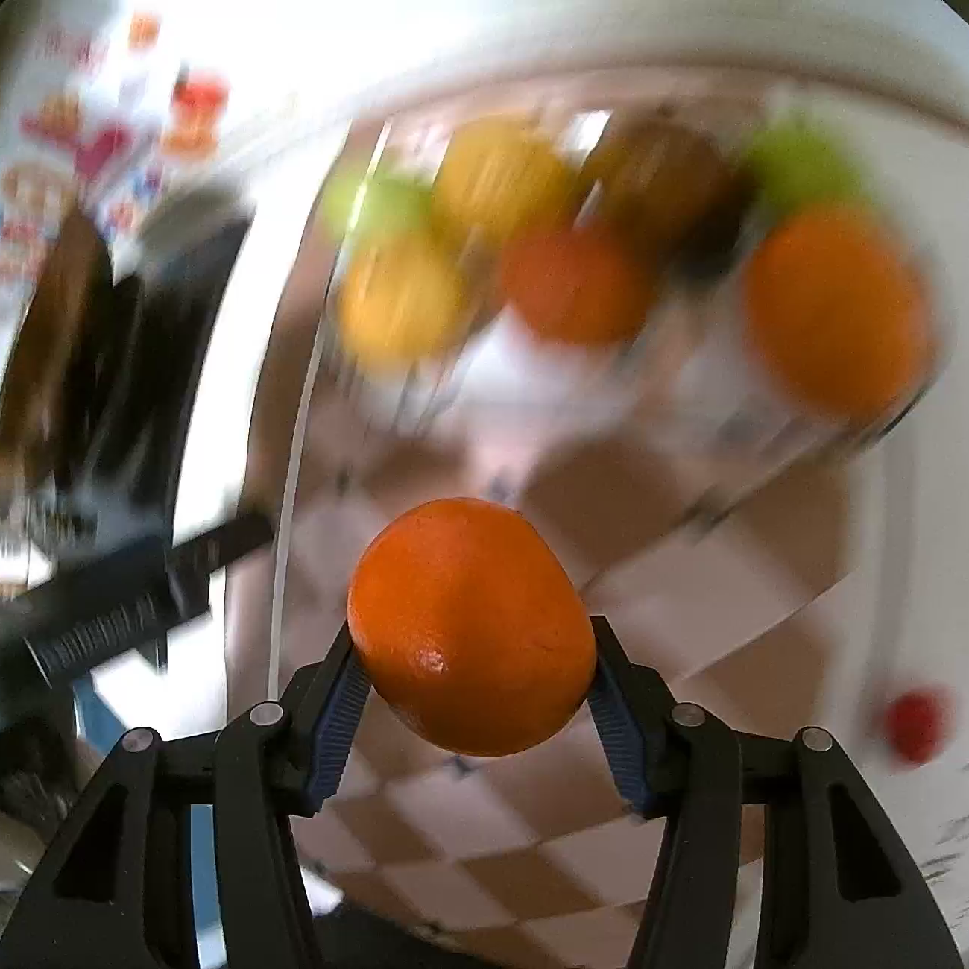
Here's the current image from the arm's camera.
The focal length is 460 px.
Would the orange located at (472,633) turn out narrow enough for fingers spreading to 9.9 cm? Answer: yes
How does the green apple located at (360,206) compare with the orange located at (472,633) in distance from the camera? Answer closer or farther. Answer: farther
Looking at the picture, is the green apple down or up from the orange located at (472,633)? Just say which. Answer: up
